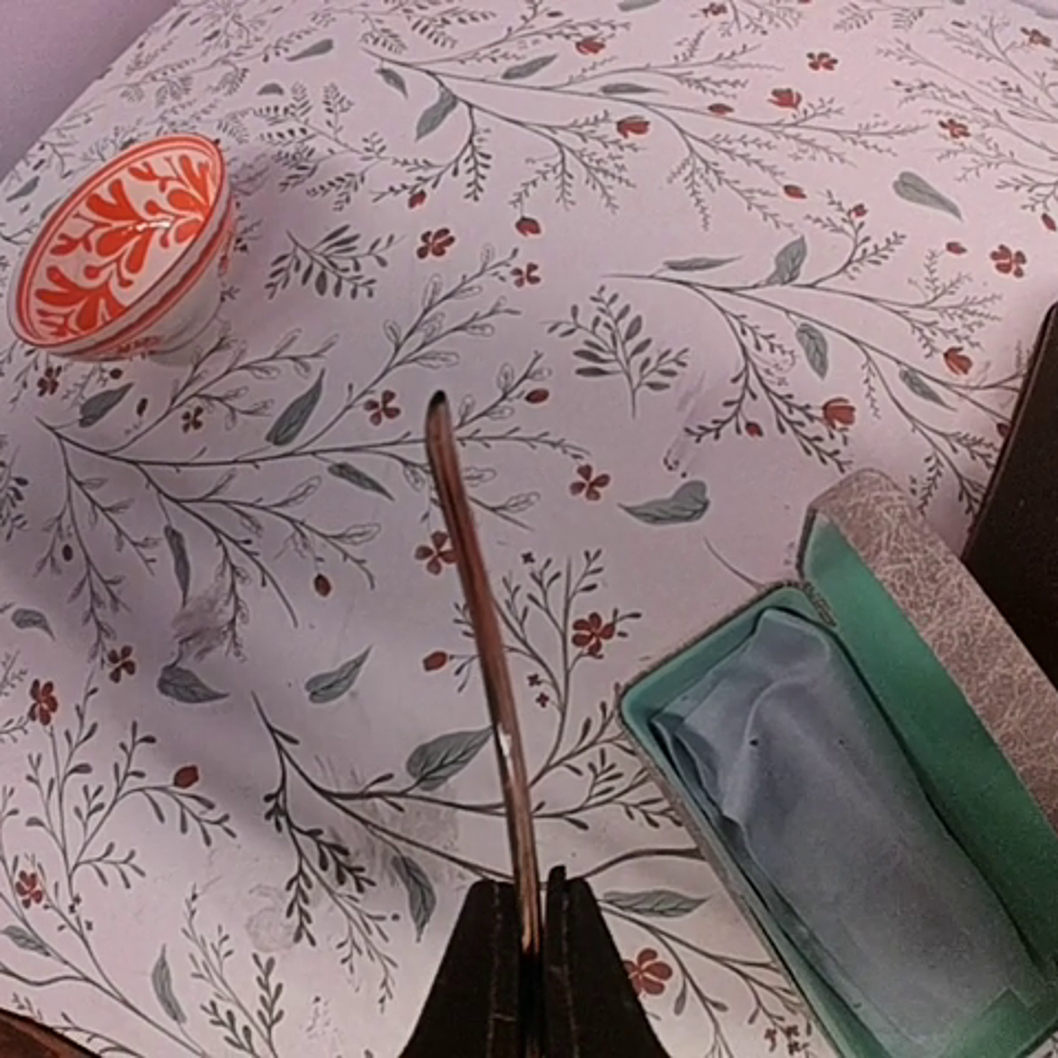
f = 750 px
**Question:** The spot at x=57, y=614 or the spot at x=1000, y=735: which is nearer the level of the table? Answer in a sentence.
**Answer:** It's the spot at x=57, y=614.

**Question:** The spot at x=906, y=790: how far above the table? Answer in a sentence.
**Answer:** Its height is 0.9 in.

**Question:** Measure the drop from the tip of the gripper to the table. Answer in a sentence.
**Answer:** The drop is 4.7 in.

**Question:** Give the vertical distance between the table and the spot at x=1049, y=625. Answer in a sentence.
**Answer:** Its height is 1.3 in.

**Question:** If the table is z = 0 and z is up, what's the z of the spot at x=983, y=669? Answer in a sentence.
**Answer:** It's 3.3 in up.

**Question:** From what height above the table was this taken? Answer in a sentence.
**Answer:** The camera is at 8.8 in.

